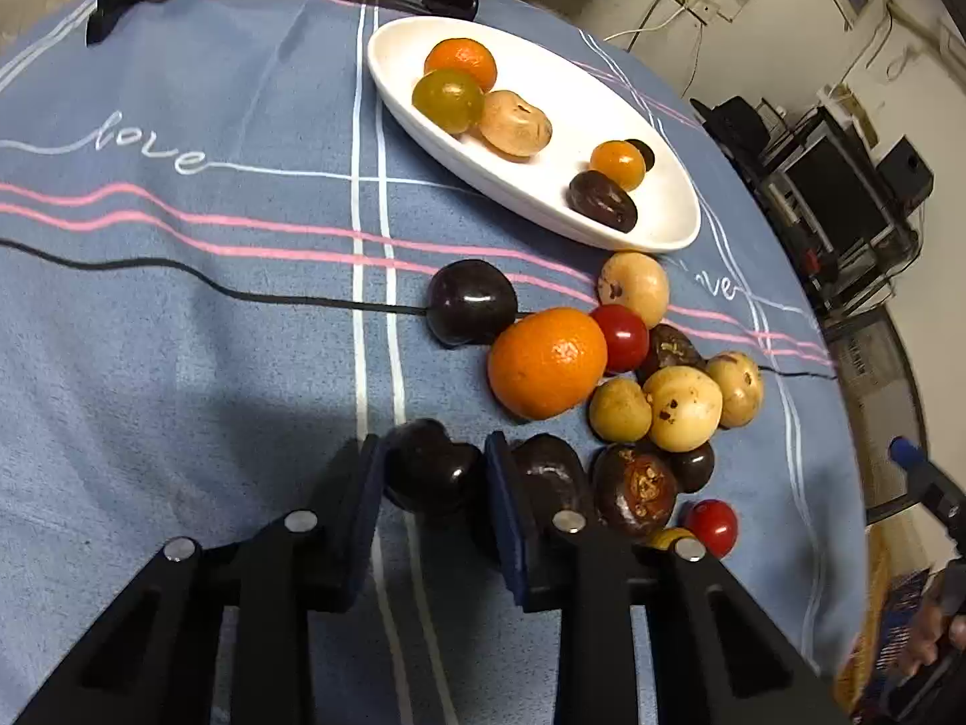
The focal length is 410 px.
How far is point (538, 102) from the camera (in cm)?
28.2
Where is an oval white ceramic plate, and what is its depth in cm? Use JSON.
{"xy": [667, 231], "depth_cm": 23.1}
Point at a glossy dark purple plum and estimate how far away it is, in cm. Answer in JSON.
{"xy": [430, 471], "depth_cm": 11.5}
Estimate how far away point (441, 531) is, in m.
0.127
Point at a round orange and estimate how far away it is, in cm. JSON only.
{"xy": [547, 363], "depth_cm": 12.9}
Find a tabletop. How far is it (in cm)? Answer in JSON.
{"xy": [133, 331], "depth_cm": 11.4}
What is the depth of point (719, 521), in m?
0.139
